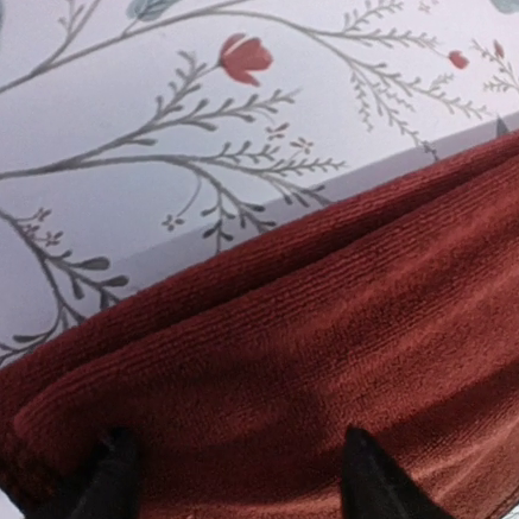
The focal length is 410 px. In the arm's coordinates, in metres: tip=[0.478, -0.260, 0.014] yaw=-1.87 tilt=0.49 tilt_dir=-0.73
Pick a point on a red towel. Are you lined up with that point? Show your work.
Red towel: pixel (438, 311)
Spot straight below the gripper: (239, 447)
Error right in the image ≈ 0.057 m
Error up in the image ≈ 0.032 m
Image right, in the arm's axes = (cos(yaw), sin(yaw)) = (cos(-1.87), sin(-1.87)) = (-0.295, -0.956)
Image up, in the arm's axes = (-sin(yaw), cos(yaw)) = (0.956, -0.295)
Move = error right × image right + error up × image up = 0.057 × (-0.295, -0.956) + 0.032 × (0.956, -0.295) = (0.014, -0.064) m
Target = tip + move = (0.478, -0.260) + (0.014, -0.064) = (0.492, -0.324) m
Length of the move = √(0.014² + (-0.064)²) = 0.066 m
Lined up (within 0.02 m)? 0.066 ≥ 0.02, so no
